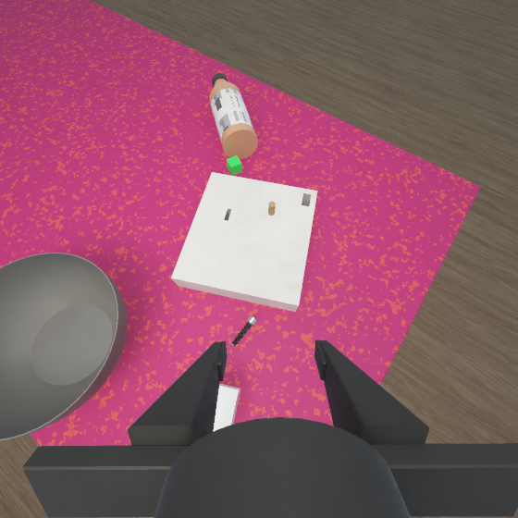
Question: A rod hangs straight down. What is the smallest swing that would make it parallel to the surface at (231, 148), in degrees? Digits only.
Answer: 0

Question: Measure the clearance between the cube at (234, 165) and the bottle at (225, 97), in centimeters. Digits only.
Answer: 1

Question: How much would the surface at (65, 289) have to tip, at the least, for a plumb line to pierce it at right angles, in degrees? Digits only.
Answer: 45

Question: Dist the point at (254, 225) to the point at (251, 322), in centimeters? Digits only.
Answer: 13

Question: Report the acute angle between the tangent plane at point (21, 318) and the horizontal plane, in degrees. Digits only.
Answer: 45

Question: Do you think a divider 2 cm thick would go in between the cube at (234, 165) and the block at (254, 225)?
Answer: Yes.

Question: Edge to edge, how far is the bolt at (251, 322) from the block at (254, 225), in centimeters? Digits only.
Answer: 2

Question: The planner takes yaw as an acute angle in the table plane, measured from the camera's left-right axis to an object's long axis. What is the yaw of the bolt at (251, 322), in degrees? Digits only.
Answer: 52

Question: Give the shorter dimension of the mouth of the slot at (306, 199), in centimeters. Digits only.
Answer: 1

